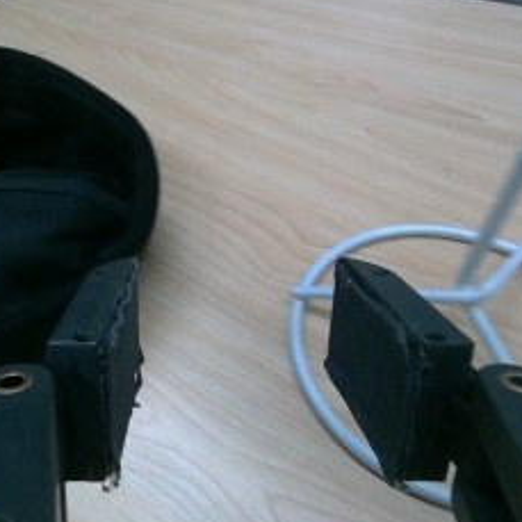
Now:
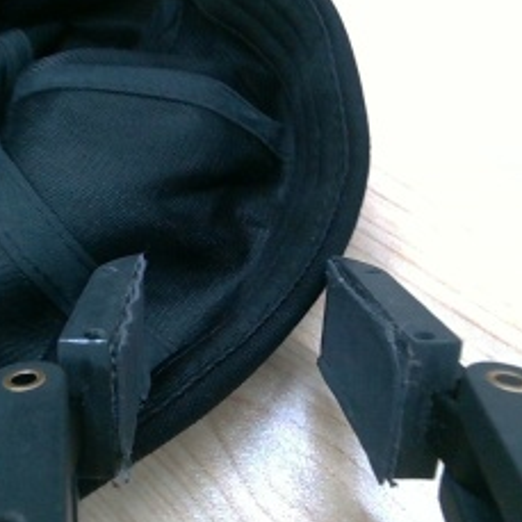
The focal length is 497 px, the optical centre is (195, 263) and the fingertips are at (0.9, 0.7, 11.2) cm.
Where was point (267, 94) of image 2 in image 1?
[124, 193]
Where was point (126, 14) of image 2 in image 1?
[46, 148]
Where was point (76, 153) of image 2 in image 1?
[5, 224]
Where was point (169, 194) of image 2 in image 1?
[59, 244]
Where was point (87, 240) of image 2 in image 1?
[10, 271]
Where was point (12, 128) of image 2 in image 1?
out of view
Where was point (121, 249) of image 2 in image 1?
[30, 275]
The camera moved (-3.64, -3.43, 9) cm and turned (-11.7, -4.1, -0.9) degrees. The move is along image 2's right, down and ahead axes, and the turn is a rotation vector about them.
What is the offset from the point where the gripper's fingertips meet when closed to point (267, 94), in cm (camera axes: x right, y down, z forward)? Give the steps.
Match in image 1: (124, 193)
Lens distortion: small
With the camera's turn undone = (124, 193) rotated by (11.7, 4.1, 0.9) degrees = (159, 85)
Shift in x = 159 - 267 = -108 px
Pixels from centre = 159 - 195 = -36 px
Depth = (focal length * move right - pixels from centre * move ahead) / shift = (497 * (-3.64) - (-36) * 9) / (-108) = (-1809.08 - (-324)) / (-108) = -1485.08 / (-108) = 13.8 cm
Right of the camera = (x - centre x) * depth / focal length = (267 - 195) * 13.8 / 497 = 2.0 cm
Down from the camera = (y - centre y) * depth / focal length = (94 - 263) * 13.8 / 497 = -4.7 cm
Offset = (right, down, depth) - fingertips = (2.0, -4.7, 13.8) - (0.9, 0.7, 11.2) = (1.1, -5.4, 2.6) cm
Between the fingers? no
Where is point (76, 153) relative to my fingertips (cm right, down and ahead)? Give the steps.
Match in image 1: (5, 224)
Lens distortion: small
With the camera's turn undone = (5, 224) rotated by (11.7, 4.1, 0.9) degrees = (40, 118)
Shift in x = 40 - 76 = -36 px
Pixels from centre = 40 - 195 = -155 px
Depth = (focal length * move right - pixels from centre * move ahead) / shift = (497 * (-3.64) - (-155) * 9) / (-36) = (-1809.08 - (-1395)) / (-36) = -414.08 / (-36) = 11.5 cm
Right of the camera = (x - centre x) * depth / focal length = (76 - 195) * 11.5 / 497 = -2.8 cm
Down from the camera = (y - centre y) * depth / focal length = (153 - 263) * 11.5 / 497 = -2.5 cm
Offset = (right, down, depth) - fingertips = (-2.8, -2.5, 11.5) - (0.9, 0.7, 11.2) = (-3.7, -3.2, 0.3) cm
Between the fingers? no
